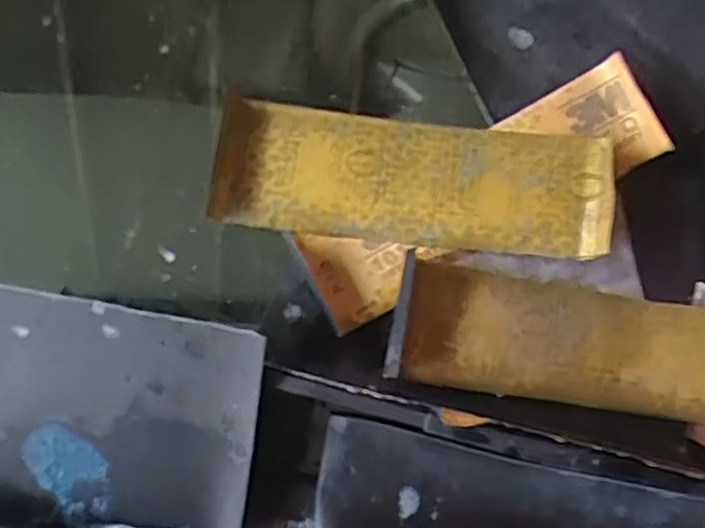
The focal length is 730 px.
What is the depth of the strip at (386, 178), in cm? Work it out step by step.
Endpoints: (215, 160), (614, 204)
Actual size ≈ 25.9 cm
Apparent size = √((614 - 215)² + (204 - 160)²) = 401 px
Distance = focal length · actual size / apparent size = 730 · 25.9 / 401 = 47.1 cm
